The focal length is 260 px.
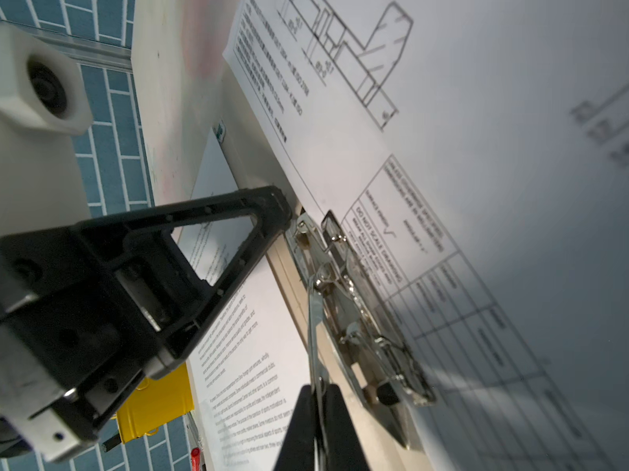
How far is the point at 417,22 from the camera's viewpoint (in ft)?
0.224

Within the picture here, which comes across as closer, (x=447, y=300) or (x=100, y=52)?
(x=447, y=300)

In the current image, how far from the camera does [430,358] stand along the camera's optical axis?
0.254ft

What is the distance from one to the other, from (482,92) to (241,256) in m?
0.096

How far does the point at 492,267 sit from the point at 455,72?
4.4cm

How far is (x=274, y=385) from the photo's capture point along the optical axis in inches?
6.47

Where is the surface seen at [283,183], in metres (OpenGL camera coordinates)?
(-0.015, 0.023, -0.128)

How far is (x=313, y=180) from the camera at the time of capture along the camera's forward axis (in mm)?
109

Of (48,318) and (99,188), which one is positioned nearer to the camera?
(48,318)

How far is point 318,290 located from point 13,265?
98mm

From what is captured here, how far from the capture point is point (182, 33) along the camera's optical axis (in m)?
0.230

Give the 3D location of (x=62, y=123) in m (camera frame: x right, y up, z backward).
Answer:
(-0.107, 0.045, -0.115)

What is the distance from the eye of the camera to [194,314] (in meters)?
0.114

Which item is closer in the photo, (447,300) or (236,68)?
(447,300)

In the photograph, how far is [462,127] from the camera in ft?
0.202

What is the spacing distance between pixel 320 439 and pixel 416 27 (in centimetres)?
10.7

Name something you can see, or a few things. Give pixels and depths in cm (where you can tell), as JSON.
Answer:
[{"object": "drawing", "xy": [464, 163], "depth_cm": 6.2}, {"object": "lever", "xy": [313, 338]}]

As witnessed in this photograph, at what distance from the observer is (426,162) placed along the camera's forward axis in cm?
6.8
